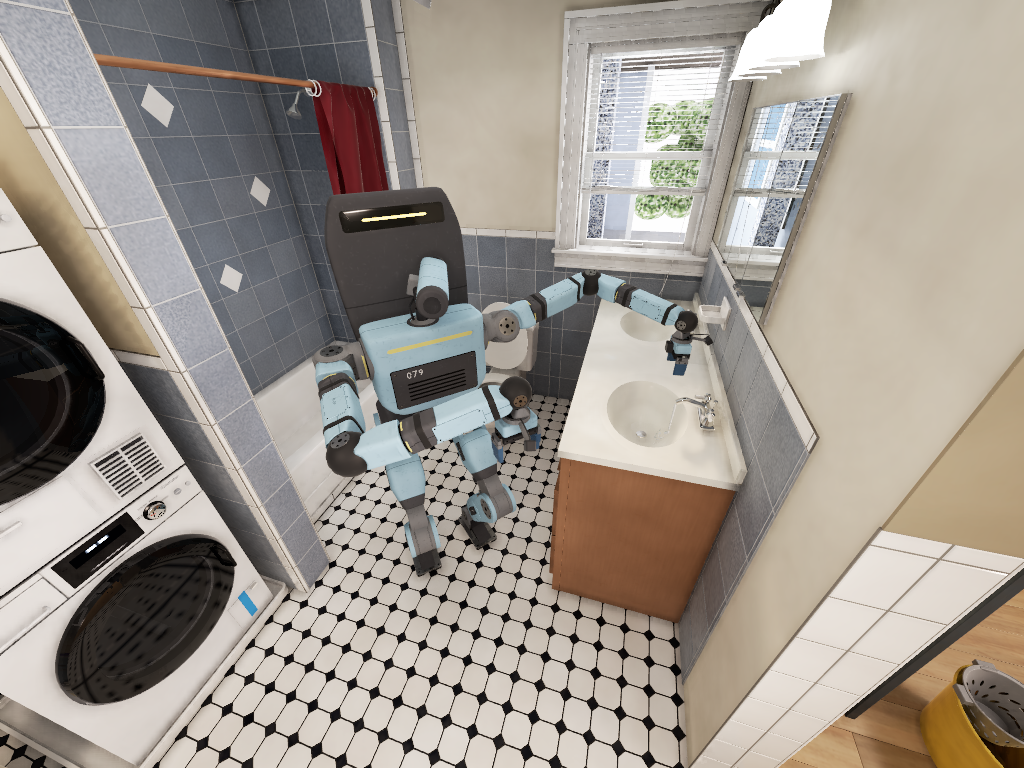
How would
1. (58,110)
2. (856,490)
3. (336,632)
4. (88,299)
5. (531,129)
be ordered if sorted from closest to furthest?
(856,490), (58,110), (88,299), (336,632), (531,129)

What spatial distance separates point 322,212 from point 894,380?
9.793 feet

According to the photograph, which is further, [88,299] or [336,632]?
[336,632]

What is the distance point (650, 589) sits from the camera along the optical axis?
163.0 cm

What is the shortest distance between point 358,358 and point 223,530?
3.209 feet

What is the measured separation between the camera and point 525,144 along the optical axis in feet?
7.378

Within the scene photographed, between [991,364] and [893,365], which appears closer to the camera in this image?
[991,364]

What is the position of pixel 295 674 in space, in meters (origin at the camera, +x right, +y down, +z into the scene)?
(-0.874, 1.172, 1.569)

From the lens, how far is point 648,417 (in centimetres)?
166.1

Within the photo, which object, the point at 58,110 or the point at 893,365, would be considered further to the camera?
the point at 58,110

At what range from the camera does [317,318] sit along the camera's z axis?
9.853ft

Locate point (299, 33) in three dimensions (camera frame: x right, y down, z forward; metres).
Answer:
(-1.143, -1.885, 2.090)

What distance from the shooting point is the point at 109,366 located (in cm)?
109.7

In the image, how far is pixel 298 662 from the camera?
1.605m

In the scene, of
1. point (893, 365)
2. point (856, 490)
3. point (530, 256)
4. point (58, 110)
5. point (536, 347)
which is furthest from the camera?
point (536, 347)

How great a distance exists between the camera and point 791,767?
131.8 cm

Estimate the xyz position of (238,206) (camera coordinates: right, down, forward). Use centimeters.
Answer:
(-160.8, -104.4, 228.6)

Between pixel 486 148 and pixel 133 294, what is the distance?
1933 millimetres

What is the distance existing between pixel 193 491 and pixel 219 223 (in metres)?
1.614

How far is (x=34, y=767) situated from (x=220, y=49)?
3.199 metres

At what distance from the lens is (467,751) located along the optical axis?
1.365 meters

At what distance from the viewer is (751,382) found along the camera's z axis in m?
1.247

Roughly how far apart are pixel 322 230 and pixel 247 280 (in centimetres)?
60.8
